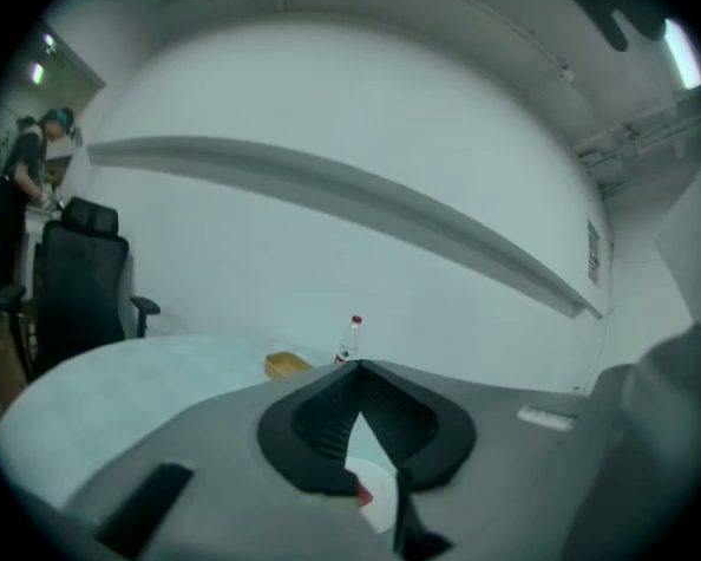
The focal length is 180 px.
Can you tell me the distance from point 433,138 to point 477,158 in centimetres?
25.0

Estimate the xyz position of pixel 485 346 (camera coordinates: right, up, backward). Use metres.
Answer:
(0.762, -0.378, -0.831)

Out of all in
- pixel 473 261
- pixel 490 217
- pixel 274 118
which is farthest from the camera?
pixel 473 261

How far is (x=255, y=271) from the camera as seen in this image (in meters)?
0.726

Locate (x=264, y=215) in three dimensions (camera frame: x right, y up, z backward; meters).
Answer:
(-0.383, 0.290, -0.727)

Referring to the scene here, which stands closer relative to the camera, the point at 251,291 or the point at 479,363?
the point at 251,291

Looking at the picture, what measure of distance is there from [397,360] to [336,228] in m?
0.664

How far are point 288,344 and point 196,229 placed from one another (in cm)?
71.1

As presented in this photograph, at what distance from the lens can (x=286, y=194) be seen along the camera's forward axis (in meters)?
0.734

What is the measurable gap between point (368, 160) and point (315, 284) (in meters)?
0.545

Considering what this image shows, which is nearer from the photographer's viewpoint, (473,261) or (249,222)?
(249,222)

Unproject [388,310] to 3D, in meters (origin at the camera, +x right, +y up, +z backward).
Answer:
(0.171, -0.132, -0.777)

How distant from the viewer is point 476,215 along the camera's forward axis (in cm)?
65.1

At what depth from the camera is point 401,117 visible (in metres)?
0.610

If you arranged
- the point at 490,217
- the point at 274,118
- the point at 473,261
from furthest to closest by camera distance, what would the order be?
the point at 473,261 → the point at 490,217 → the point at 274,118

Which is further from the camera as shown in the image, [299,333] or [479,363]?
[479,363]

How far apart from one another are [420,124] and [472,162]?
30.2 cm

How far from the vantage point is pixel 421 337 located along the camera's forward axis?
0.792 m

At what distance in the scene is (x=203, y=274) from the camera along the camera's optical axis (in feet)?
2.300

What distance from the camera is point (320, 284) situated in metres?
0.751

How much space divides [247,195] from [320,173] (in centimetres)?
35.7

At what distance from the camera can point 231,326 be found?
715mm

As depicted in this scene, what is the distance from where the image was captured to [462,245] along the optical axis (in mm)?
815
